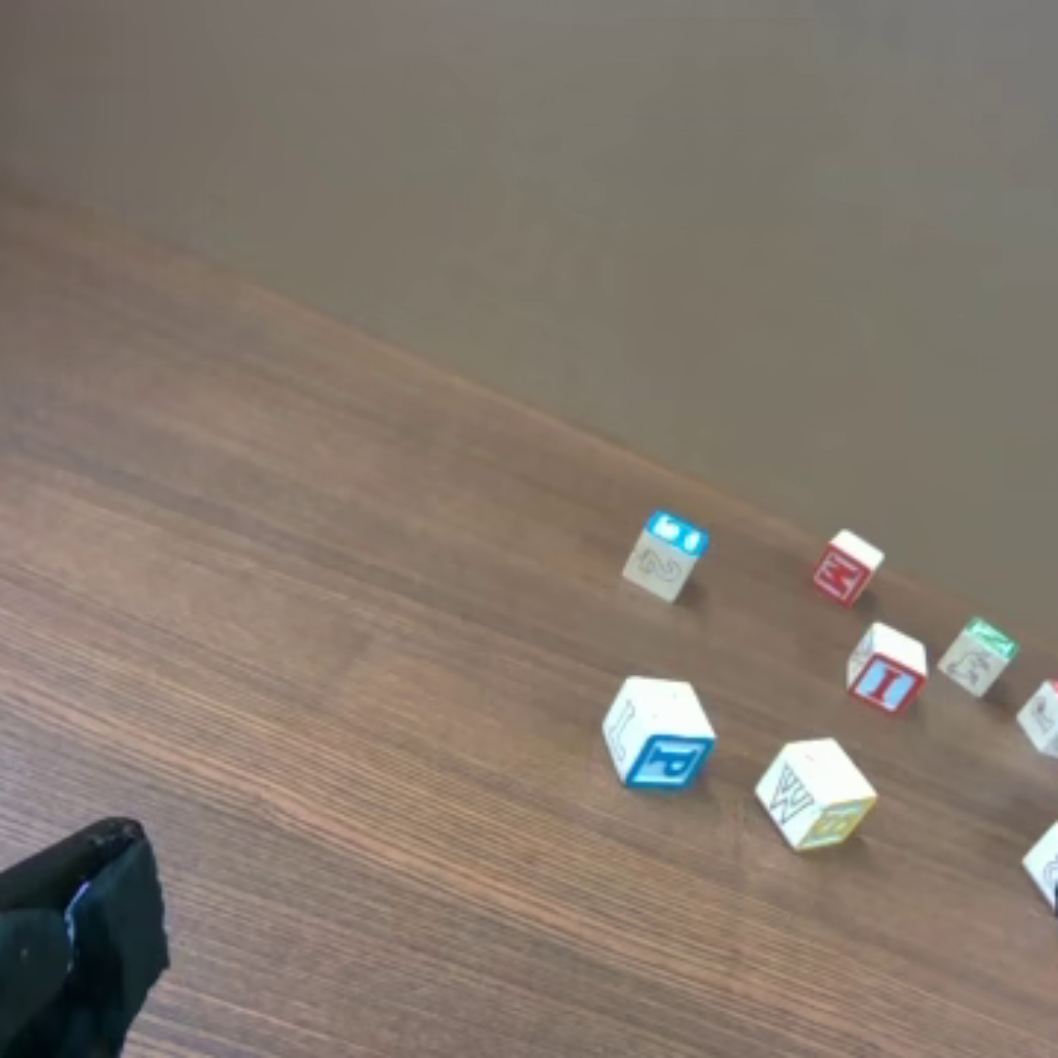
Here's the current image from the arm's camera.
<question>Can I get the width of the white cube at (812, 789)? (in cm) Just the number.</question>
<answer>4.2</answer>
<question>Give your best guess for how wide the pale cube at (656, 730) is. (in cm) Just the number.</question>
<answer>4.2</answer>
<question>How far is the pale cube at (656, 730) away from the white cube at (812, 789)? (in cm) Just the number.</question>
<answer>6.6</answer>
